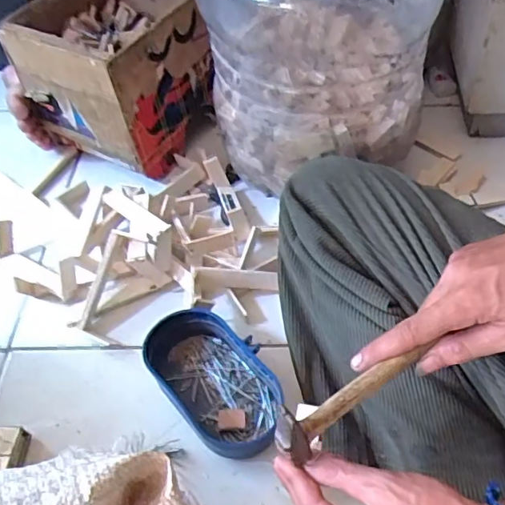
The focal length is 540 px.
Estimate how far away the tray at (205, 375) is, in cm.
51.5
